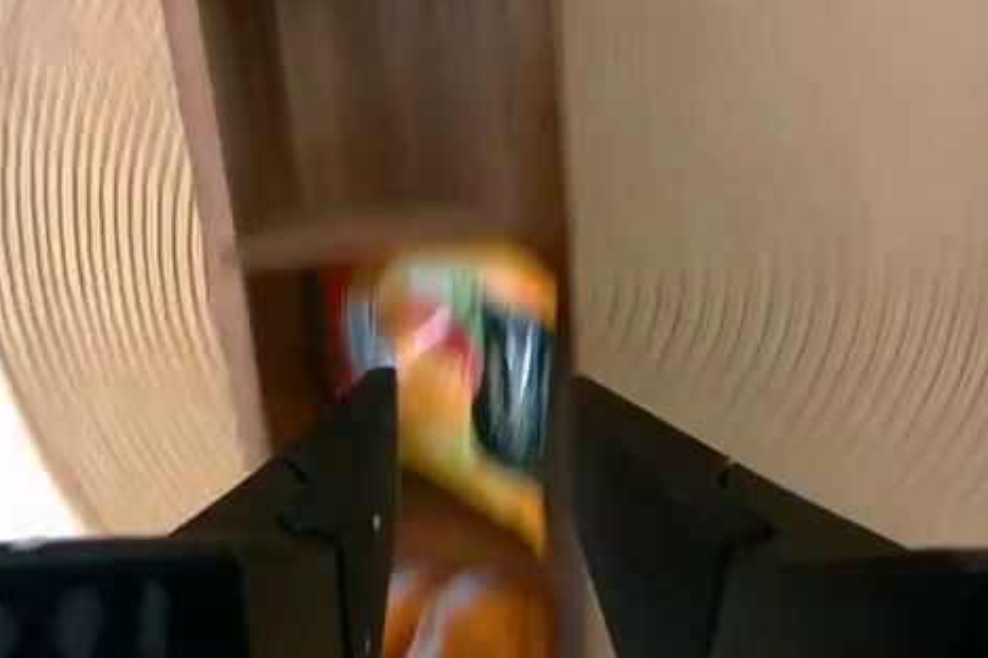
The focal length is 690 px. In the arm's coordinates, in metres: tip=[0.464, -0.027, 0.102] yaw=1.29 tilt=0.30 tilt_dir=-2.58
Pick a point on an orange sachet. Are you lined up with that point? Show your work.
Orange sachet: at (462, 373)
Where the gripper would land: (510, 353)
Offset right in the image ~ -0.010 m
Offset up in the image ~ -0.005 m
Image right, in the arm's axes = (cos(yaw), sin(yaw)) = (cos(1.29), sin(1.29)) = (0.277, 0.961)
Image up, in the arm's axes = (-sin(yaw), cos(yaw)) = (-0.961, 0.277)
Move = offset right * image right + offset up * image up = -0.010 * (0.277, 0.961) + (-0.005) * (-0.961, 0.277) = (0.002, -0.011) m
Target = tip + move = (0.464, -0.027) + (0.002, -0.011) = (0.466, -0.038) m
Length of the move = sqrt(0.002**2 + (-0.011)**2) = 0.011 m
Lined up (within 0.02 m)? 0.011 < 0.02, so yes
